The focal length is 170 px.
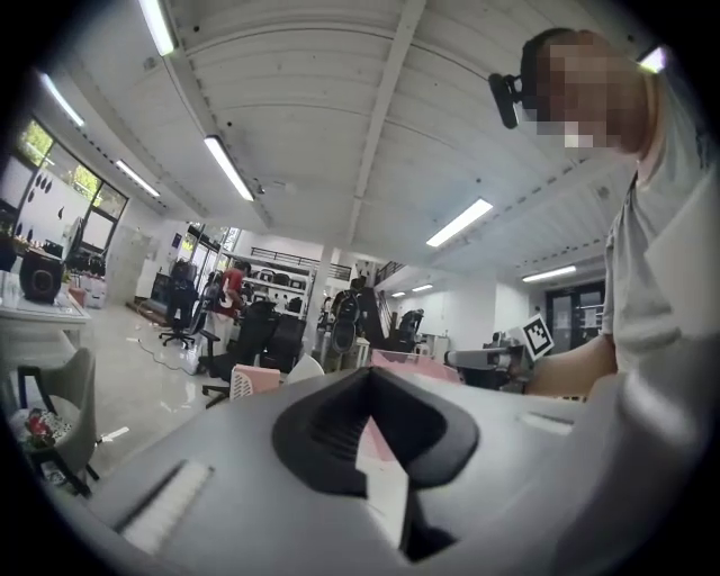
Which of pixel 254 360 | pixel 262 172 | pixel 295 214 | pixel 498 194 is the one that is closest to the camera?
pixel 254 360

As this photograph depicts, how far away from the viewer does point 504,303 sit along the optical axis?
3.13 meters

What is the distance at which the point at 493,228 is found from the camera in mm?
2117

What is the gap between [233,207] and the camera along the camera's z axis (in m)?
2.98

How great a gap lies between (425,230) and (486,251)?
145.3cm

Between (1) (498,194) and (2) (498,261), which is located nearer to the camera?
(1) (498,194)

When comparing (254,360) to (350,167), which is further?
(350,167)

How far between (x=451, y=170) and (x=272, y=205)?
303.7 centimetres

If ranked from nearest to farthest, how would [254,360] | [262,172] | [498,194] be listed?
[254,360] < [498,194] < [262,172]

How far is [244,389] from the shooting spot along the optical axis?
2.272 feet

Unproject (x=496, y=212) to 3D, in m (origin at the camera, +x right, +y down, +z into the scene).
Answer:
(1.943, -1.067, 1.949)

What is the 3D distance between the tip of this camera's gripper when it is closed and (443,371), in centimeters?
61.4

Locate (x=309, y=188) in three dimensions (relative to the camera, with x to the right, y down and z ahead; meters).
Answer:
(-0.797, -1.508, 2.348)

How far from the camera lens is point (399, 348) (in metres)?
2.45

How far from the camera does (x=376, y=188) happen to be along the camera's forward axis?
2150 mm

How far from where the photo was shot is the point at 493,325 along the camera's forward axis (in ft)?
9.91

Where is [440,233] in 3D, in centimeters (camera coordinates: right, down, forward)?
(109.7, -73.4, 218.5)

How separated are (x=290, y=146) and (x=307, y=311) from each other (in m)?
2.80

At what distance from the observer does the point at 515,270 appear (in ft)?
11.05

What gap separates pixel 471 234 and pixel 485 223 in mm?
314

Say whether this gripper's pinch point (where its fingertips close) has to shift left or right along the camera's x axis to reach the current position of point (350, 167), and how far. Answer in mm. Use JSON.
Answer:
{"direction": "left", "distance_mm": 148}

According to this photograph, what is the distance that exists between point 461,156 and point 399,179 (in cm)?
78.4

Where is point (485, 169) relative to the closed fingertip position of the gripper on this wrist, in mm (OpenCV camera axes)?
(1352, -1340, 1288)

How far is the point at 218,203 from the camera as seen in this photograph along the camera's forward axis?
2.80 meters

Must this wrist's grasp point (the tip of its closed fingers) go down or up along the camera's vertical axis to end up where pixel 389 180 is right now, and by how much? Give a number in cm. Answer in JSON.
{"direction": "up", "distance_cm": 141.3}

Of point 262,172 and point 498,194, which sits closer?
point 498,194

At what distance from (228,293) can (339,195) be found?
6.772 ft
